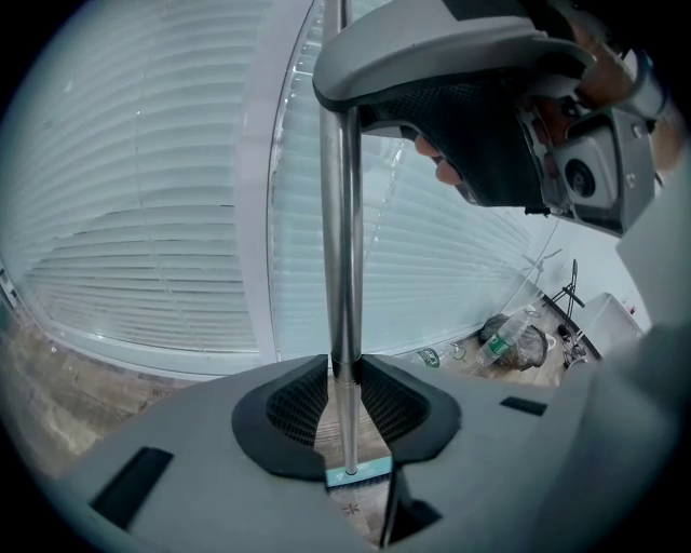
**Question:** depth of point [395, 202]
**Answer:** 21.0 cm

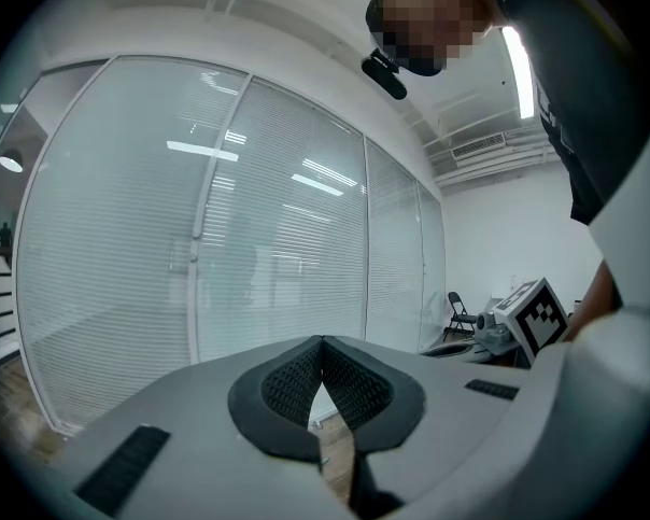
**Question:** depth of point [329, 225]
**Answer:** 102.0 cm

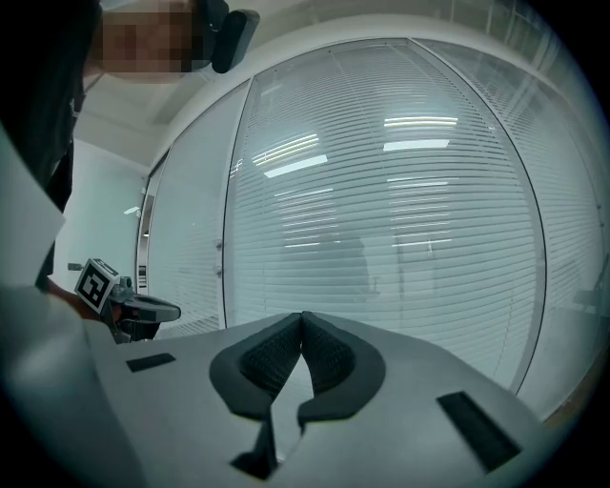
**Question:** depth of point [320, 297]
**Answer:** 35.3 cm

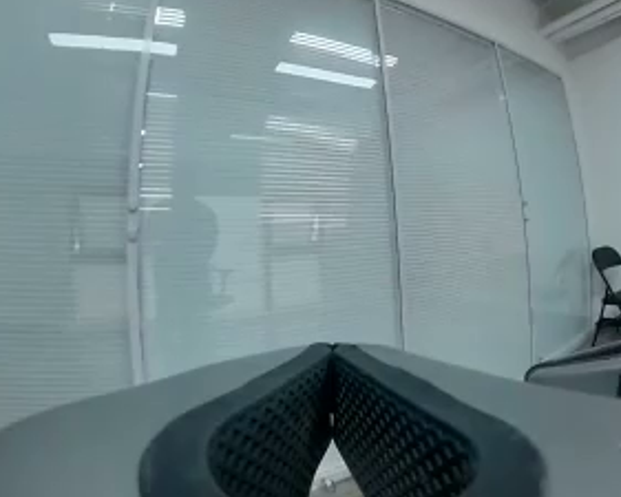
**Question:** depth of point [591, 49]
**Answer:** 214.6 cm

